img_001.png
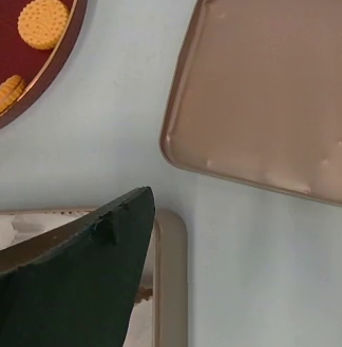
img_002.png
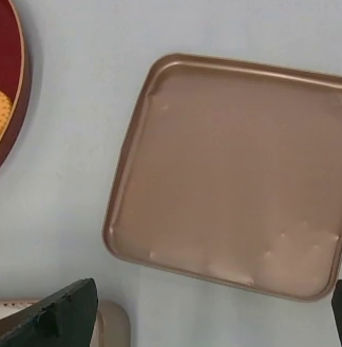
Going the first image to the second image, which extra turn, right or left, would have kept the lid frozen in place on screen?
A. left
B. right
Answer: A
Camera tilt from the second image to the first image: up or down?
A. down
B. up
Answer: A
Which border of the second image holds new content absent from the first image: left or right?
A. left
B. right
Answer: B
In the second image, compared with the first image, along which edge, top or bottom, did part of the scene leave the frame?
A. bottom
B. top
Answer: A
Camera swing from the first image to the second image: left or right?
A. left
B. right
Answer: B
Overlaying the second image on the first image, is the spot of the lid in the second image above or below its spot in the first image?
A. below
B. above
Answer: A
